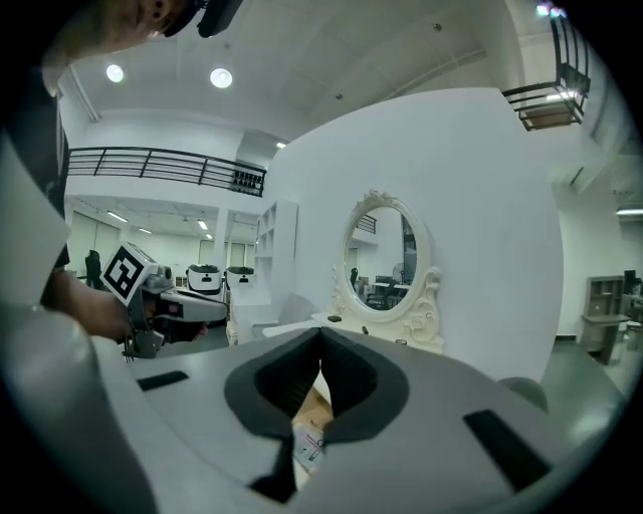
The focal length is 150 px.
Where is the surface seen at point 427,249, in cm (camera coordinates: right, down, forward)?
(44.9, -2.1, 56.6)

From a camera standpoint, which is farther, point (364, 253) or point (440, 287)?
point (364, 253)

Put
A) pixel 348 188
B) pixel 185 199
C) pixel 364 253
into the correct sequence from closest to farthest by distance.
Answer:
pixel 364 253 < pixel 348 188 < pixel 185 199

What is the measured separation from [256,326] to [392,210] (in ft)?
4.959

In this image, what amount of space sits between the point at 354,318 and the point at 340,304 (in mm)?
133

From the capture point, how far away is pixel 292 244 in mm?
1656

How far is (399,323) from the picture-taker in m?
0.626

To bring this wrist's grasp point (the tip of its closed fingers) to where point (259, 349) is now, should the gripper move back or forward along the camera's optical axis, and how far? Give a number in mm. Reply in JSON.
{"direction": "back", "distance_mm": 37}

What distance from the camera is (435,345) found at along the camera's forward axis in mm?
479

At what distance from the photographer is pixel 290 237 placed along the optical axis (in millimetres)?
1647

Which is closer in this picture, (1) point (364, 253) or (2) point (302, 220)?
(1) point (364, 253)

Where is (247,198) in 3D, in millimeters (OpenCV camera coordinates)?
(-1683, -1285, 3147)

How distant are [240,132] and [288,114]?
1593mm

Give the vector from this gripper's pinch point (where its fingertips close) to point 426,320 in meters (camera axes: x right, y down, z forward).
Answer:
(0.445, 0.224, 0.422)

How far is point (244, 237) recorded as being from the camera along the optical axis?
5.467 meters

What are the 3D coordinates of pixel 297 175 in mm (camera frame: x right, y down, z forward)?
(-303, -1024, 1813)

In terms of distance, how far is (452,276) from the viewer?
49.0cm

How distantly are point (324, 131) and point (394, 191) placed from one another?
129.8 cm

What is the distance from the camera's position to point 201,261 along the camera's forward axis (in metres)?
5.357

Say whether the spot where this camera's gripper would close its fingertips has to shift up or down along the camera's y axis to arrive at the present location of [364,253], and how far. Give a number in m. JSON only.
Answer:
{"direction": "up", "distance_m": 0.059}

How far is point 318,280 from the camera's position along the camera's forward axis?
1.212m

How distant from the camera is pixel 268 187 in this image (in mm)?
2999

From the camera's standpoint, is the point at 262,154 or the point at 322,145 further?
the point at 262,154

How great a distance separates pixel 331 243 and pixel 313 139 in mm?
1404

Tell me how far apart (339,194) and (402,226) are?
0.593 metres

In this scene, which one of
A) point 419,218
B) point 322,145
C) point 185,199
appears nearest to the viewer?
point 419,218

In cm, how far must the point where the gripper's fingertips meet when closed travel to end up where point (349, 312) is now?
83.4
